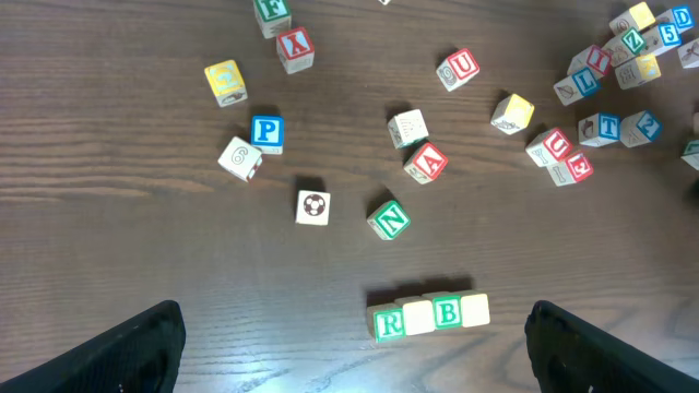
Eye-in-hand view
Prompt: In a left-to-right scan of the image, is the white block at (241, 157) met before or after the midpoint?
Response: before

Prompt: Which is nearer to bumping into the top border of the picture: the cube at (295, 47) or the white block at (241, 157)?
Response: the cube

